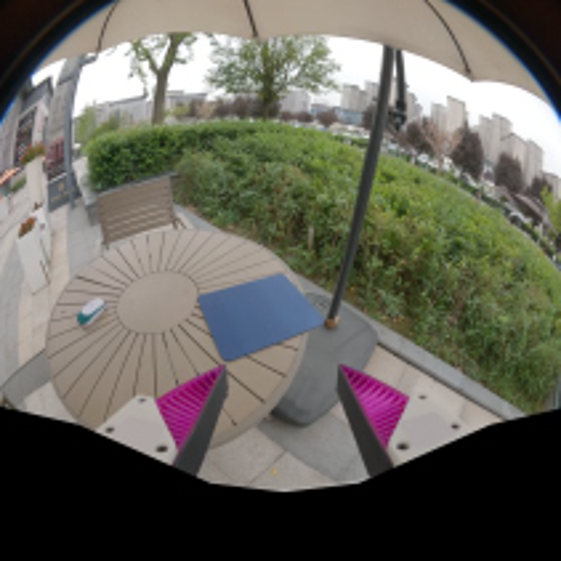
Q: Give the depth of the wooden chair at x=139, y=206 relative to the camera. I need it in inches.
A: 42.5 inches
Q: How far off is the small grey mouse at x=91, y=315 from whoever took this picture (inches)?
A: 17.2 inches
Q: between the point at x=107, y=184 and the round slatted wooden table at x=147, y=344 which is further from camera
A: The point at x=107, y=184
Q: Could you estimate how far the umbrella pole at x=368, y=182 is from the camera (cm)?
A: 75.0 centimetres
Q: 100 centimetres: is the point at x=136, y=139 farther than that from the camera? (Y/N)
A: Y
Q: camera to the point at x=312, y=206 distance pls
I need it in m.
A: 1.820 metres
